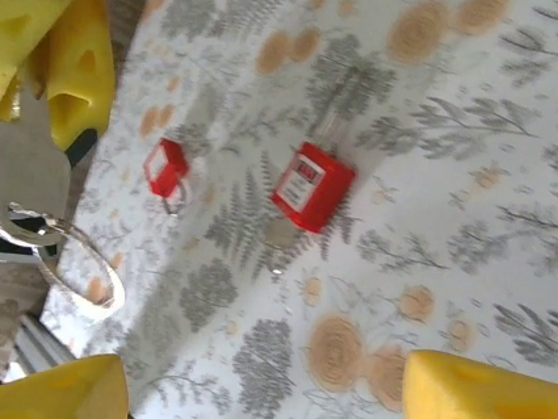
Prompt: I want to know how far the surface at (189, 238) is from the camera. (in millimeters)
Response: About 439 millimeters from the camera.

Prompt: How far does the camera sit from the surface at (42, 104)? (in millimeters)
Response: Roughly 108 millimeters from the viewpoint.

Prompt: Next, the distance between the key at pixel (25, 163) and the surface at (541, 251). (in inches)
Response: ~8.0 inches

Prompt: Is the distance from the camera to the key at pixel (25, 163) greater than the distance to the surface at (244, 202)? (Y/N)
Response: N

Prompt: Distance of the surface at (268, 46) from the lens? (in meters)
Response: It's 0.431 meters away.

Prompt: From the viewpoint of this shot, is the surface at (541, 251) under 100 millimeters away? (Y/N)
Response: N

